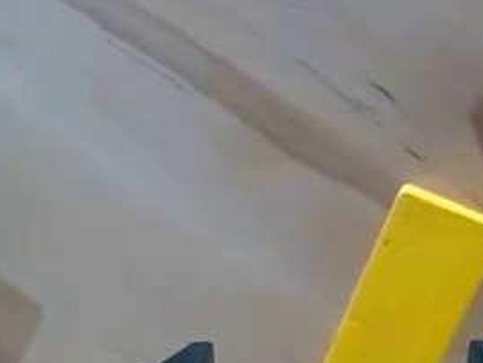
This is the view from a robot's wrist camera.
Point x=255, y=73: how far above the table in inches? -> around 0.0 inches
